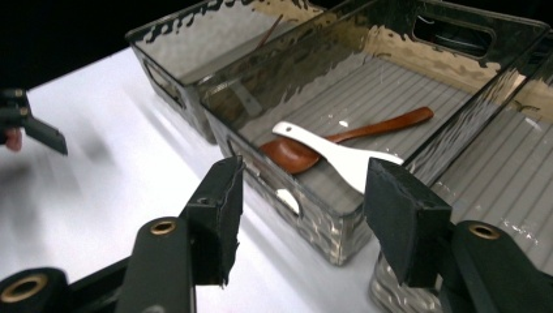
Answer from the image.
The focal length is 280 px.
**Point [247, 252] vs point [18, 215]: is the first one nearer the camera?**
yes

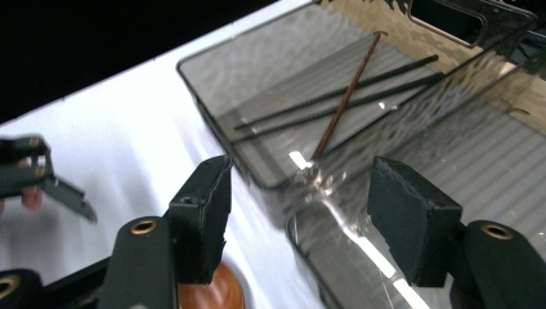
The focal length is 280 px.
**Point [139, 18] vs point [464, 34]: is the first one nearer the camera?**
no

